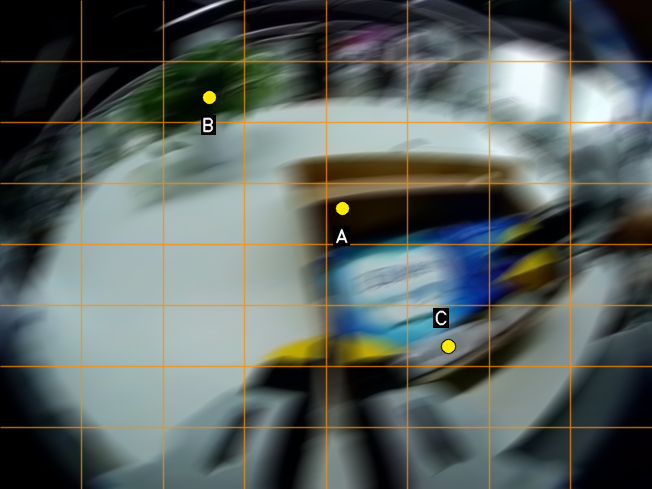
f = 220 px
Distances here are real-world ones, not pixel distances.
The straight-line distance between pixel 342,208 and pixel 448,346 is 15.4 centimeters.
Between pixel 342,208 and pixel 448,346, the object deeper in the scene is pixel 342,208.
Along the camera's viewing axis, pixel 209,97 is 29.3 centimeters out.
